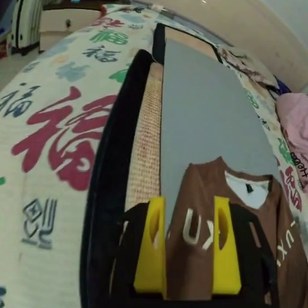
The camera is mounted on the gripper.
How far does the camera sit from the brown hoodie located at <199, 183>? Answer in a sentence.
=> The picture puts the brown hoodie located at <199, 183> at a depth of 28.9 centimeters.
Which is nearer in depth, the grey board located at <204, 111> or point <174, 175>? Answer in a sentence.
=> For the grey board located at <204, 111> versus point <174, 175>, closer to the camera is point <174, 175>.
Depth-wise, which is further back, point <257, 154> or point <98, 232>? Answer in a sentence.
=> Of point <257, 154> and point <98, 232>, the one with the larger depth is point <257, 154>.
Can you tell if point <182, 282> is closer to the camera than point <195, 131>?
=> Yep
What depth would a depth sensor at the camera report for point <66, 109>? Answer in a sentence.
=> Along the camera's viewing axis, point <66, 109> is 30.6 centimeters out.
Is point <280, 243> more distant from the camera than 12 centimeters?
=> Yep
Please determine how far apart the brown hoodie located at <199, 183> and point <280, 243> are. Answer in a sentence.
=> The segment joining the brown hoodie located at <199, 183> and point <280, 243> has a length of 29.4 centimeters.
